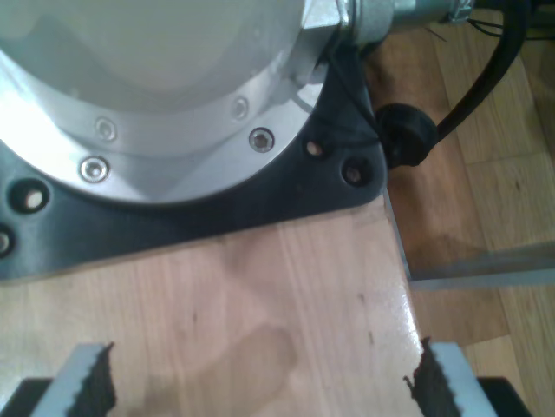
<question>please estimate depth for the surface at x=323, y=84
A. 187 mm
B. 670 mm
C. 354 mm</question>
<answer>A. 187 mm</answer>
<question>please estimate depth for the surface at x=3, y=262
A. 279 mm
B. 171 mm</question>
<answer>B. 171 mm</answer>
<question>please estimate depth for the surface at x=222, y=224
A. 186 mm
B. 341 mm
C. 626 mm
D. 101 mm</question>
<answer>A. 186 mm</answer>
